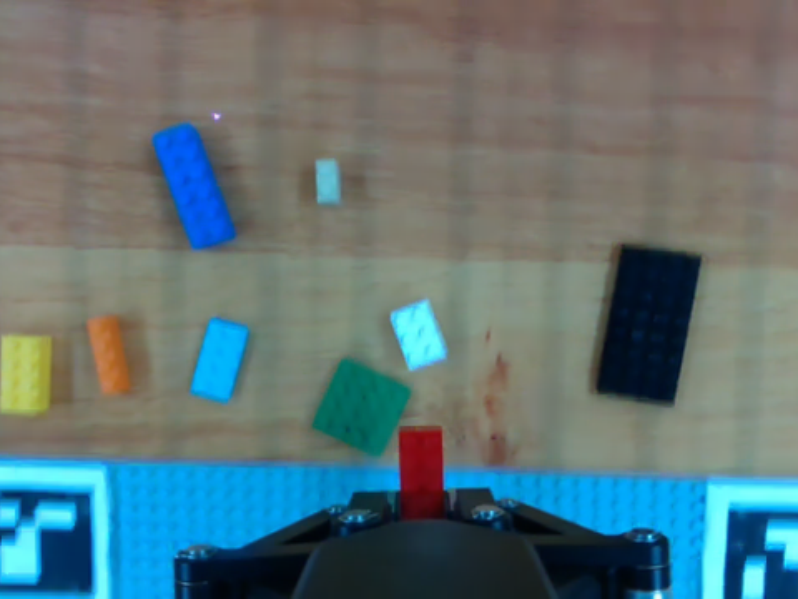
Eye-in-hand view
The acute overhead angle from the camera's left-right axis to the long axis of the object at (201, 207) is 71 degrees.
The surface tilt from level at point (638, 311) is 1 degree.
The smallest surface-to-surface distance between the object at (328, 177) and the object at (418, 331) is 50 mm.
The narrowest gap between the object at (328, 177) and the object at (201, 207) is 36 mm.
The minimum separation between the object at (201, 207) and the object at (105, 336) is 44 mm.
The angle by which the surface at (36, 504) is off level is 1 degree.
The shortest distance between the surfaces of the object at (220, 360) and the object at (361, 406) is 36 mm.
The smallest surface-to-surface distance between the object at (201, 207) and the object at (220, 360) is 29 mm.
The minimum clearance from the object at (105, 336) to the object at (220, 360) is 27 mm.
